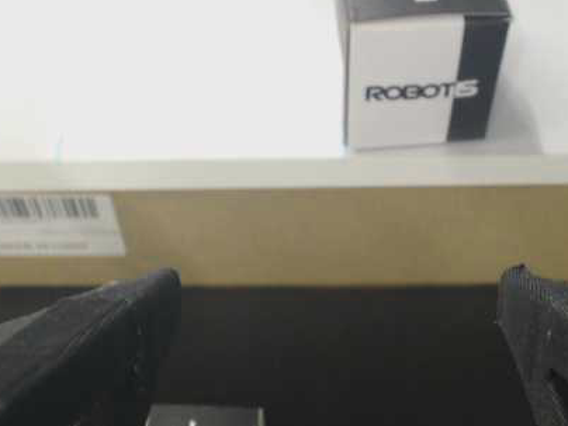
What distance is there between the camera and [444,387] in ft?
1.27

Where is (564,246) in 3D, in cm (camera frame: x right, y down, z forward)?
(12.2, 1.4, 39.0)

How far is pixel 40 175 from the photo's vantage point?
0.32 m

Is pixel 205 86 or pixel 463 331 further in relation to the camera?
pixel 463 331

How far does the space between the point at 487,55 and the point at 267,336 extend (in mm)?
172

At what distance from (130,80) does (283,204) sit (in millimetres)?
78

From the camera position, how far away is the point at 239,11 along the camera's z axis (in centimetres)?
35.7

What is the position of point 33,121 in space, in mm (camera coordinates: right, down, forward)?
(-88, -32, 330)

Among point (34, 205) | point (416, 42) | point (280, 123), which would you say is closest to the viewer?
point (416, 42)

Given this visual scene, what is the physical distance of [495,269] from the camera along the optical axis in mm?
405

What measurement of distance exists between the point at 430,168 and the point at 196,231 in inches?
4.44

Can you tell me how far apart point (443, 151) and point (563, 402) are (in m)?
0.18

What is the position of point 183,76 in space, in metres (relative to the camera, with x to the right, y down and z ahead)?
(-0.036, -0.049, 0.338)

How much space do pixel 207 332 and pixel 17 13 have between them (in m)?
0.15

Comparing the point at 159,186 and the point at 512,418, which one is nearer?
the point at 159,186

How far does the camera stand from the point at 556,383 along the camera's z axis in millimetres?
141

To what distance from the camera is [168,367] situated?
15.54 inches

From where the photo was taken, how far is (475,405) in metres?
0.38

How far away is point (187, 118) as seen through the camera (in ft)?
1.07

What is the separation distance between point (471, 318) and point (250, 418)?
5.29 inches

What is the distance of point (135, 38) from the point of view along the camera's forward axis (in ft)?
1.15

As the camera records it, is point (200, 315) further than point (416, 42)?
Yes

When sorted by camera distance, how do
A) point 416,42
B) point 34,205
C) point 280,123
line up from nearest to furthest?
point 416,42 < point 280,123 < point 34,205
